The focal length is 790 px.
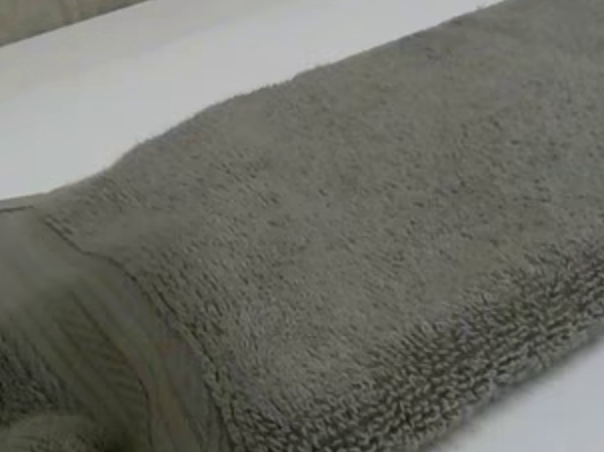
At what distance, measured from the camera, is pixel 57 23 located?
0.649 m

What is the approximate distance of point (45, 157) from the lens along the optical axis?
409 millimetres

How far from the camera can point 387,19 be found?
1.798 ft

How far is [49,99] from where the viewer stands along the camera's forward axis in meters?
0.491
